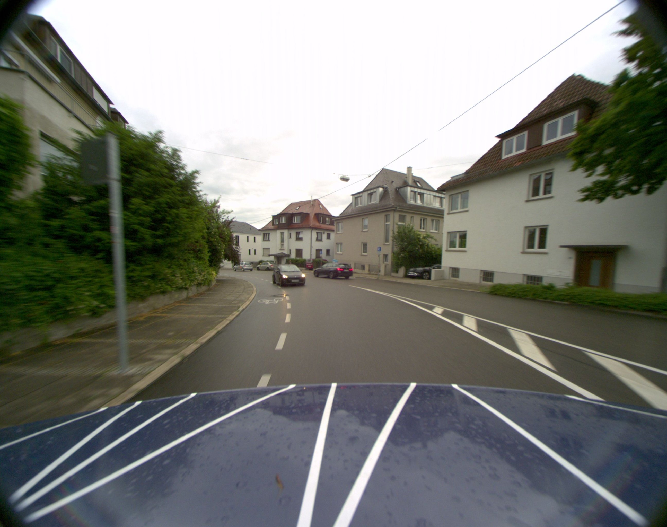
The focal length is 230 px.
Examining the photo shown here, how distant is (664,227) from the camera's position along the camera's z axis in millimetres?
9241

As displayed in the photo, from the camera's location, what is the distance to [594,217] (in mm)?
11069

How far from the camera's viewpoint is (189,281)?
31.2ft

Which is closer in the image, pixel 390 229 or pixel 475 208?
pixel 475 208

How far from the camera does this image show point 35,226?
490 cm

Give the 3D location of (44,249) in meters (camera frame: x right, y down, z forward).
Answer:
(-5.29, -0.30, 4.26)

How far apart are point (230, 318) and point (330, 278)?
53.1 ft

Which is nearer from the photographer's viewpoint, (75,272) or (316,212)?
(75,272)

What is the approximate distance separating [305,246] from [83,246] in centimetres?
3583

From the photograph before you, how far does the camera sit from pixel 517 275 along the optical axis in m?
14.2

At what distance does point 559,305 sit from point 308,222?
3557 cm

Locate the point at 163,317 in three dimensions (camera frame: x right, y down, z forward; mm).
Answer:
(-5009, 1492, 6849)

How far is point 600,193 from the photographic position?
8.71 meters

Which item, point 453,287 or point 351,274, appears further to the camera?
point 351,274

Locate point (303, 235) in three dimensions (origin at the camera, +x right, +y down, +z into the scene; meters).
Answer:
(-5.60, -5.43, 41.40)

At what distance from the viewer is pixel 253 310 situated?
8.55 m

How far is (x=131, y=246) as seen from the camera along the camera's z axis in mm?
5701

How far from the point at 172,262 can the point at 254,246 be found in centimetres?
4701

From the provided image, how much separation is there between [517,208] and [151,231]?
708 inches

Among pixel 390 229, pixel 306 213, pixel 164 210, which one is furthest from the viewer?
pixel 306 213

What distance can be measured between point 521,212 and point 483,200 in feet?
8.98

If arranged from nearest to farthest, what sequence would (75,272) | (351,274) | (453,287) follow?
(75,272)
(453,287)
(351,274)

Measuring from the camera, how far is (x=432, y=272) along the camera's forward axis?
63.3 feet
